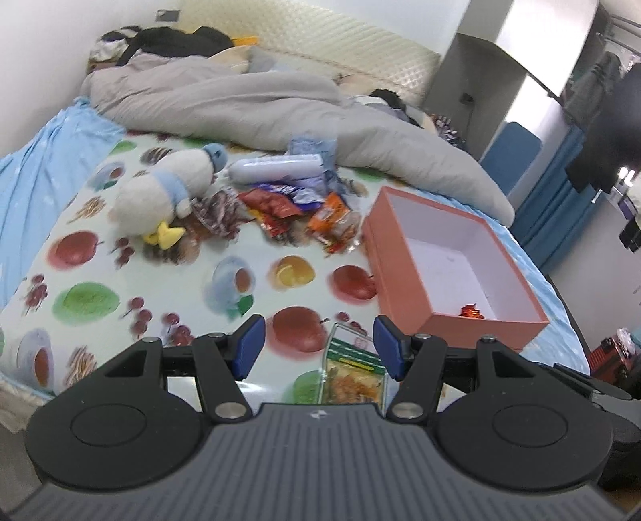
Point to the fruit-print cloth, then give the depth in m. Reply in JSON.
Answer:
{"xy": [200, 280], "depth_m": 0.442}

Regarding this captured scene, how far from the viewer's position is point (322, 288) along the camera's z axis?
51.8 cm

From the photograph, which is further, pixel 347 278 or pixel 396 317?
pixel 347 278

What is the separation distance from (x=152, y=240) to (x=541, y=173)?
8.987ft

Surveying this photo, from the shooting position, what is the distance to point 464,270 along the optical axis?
701mm

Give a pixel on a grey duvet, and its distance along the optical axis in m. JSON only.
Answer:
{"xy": [240, 100], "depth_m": 0.760}

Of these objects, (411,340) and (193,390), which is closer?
(411,340)

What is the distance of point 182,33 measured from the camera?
1158 millimetres

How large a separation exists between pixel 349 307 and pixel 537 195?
8.146ft

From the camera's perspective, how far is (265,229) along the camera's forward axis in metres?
0.576

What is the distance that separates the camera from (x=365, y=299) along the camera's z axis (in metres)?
0.530

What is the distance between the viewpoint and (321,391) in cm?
35.8

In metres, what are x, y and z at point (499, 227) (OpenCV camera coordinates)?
(0.669, -0.090, 0.980)

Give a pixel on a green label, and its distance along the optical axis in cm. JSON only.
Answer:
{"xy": [352, 373], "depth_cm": 39.2}

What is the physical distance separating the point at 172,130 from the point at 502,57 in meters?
2.074

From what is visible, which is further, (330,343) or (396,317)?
(396,317)

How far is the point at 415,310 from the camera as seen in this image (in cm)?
41.3

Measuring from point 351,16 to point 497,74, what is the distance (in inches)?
44.94

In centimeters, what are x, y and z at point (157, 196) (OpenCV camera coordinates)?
(-25.1, -8.5, 40.6)

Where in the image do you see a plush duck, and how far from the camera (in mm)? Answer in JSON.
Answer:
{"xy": [160, 196], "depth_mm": 410}

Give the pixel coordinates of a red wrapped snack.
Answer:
(471, 311)

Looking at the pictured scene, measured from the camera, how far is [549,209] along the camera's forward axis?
1938 mm

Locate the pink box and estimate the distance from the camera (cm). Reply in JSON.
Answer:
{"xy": [441, 320], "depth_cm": 38.2}
